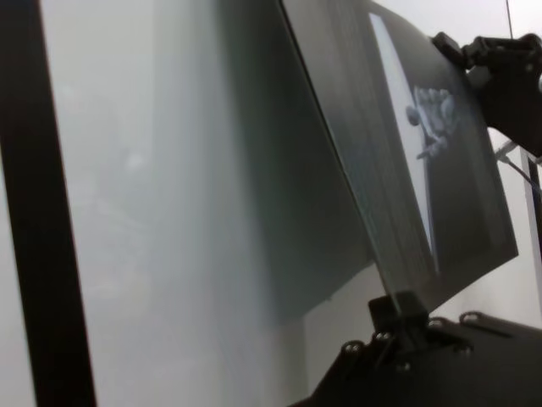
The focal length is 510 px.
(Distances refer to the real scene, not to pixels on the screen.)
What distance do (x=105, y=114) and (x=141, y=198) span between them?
0.046 meters

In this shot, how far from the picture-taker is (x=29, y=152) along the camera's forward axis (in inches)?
8.51

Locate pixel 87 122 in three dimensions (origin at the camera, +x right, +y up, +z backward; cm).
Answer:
(-9.2, 4.4, -25.0)

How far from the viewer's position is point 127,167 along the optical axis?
0.263m

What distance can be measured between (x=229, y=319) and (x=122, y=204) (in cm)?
9.7

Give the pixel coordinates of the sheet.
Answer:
(440, 169)

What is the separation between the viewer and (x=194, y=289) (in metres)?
0.288

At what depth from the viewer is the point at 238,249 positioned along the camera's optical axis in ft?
1.046

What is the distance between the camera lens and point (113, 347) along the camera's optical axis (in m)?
0.247

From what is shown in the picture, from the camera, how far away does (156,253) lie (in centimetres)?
27.1

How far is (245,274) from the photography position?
32.2 cm

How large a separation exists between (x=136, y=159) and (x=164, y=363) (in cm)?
10.8

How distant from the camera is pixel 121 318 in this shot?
0.251 m

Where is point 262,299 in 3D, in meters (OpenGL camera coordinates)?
(-0.010, -0.056, -0.331)

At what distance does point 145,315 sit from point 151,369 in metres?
0.028
